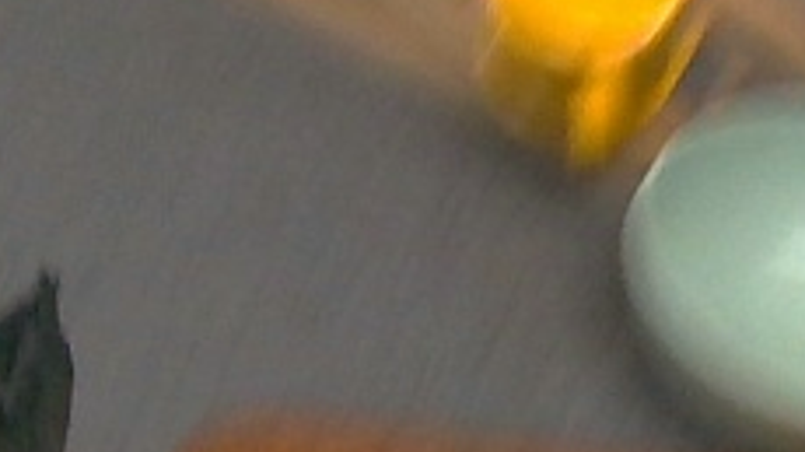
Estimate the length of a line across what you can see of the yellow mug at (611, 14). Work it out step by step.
True span ≈ 7.0 cm
Opposite edges: (484, 14), (691, 14)
Span in the image = 691 - 484 = 207 px
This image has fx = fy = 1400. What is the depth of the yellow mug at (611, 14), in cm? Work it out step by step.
Depth = focal length * true span / span in the image = 1400 * 7.0 / 207 = 47.3 cm
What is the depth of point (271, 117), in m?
0.52
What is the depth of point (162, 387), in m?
0.43
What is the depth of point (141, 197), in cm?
48.8
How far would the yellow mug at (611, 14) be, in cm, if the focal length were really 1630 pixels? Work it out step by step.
Depth = focal length * true span / span in the image = 1630 * 7.0 / 207 = 55.1 cm
